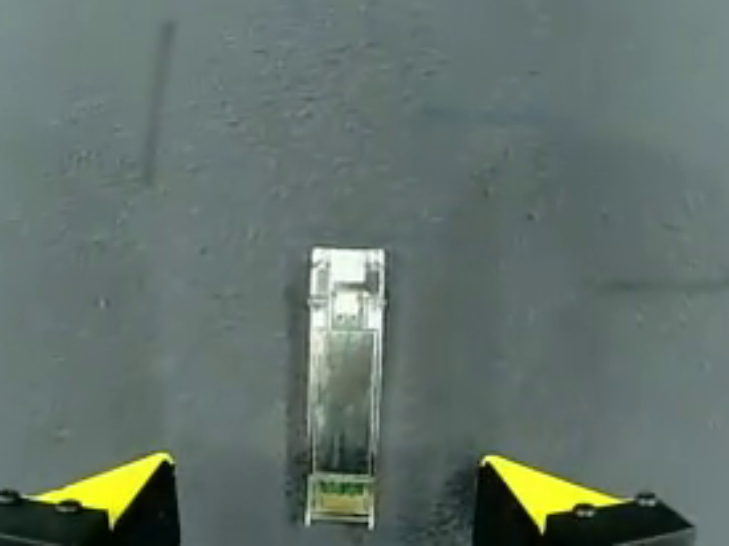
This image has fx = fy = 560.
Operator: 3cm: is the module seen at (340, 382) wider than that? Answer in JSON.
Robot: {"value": false}
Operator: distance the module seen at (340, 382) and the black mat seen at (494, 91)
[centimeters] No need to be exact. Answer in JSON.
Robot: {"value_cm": 7}
